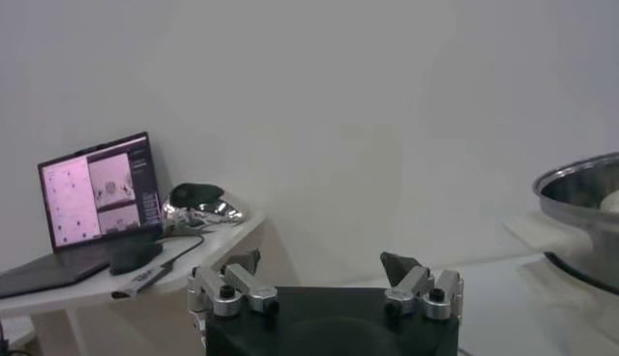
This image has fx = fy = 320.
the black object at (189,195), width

6 centimetres

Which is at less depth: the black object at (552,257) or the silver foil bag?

The black object

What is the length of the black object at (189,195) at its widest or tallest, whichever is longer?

11 centimetres

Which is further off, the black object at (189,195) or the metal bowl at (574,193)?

The black object

